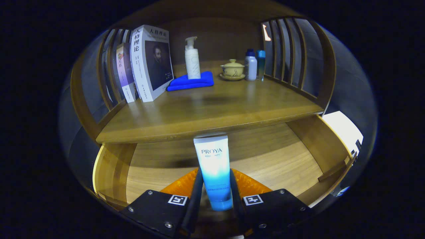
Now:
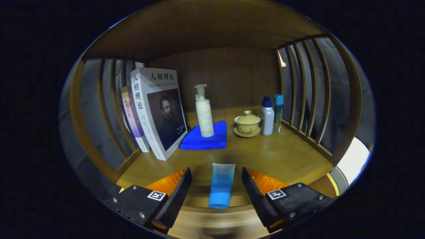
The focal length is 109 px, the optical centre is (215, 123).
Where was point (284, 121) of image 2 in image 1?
[267, 74]
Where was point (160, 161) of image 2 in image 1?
[145, 103]
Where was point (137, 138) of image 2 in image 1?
[124, 87]
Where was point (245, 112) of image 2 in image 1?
[230, 60]
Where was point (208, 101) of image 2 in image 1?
[196, 49]
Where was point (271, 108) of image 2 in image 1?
[254, 57]
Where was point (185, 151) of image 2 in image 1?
[172, 92]
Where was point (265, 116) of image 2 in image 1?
[248, 63]
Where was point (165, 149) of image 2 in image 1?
[153, 89]
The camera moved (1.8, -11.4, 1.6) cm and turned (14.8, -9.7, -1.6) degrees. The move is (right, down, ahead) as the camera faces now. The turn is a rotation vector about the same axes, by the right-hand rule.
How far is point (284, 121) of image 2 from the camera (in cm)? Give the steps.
Match in image 1: (267, 74)
Lens distortion: too large to triangulate
Estimated depth ≈ 37.5 cm
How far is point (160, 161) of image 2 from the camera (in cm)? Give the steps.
Match in image 1: (145, 103)
Lens distortion: too large to triangulate
Estimated depth ≈ 24.9 cm
